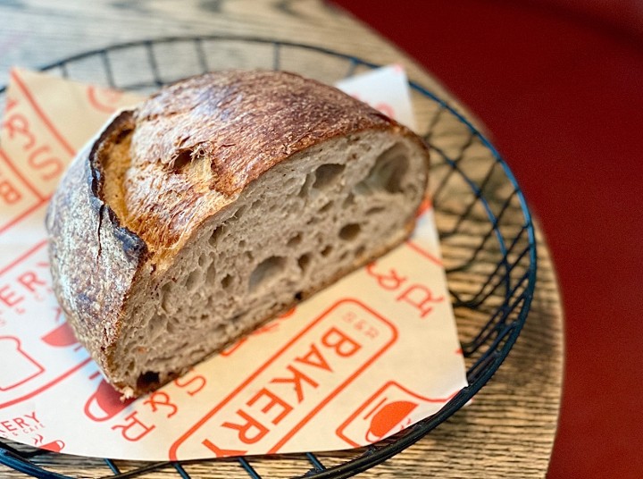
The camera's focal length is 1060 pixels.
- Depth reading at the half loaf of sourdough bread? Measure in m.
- 0.48 m
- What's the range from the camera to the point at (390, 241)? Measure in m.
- 0.58 m
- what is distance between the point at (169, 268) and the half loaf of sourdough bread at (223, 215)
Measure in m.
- 0.03 m
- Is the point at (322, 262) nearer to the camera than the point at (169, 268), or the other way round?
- the point at (169, 268)
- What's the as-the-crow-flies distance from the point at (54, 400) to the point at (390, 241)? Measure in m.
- 0.20 m
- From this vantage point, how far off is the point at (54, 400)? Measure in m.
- 0.49 m
